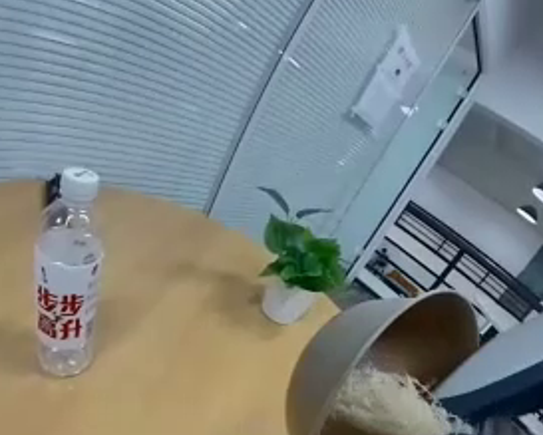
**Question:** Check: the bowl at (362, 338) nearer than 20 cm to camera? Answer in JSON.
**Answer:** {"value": true}

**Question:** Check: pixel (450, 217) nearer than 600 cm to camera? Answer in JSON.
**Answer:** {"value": true}

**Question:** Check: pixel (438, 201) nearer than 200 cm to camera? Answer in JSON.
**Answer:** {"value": false}

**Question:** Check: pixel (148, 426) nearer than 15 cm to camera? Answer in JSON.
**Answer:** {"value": false}

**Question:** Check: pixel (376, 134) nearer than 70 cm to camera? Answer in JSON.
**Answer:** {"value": false}

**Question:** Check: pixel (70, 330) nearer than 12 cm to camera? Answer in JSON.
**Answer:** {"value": false}

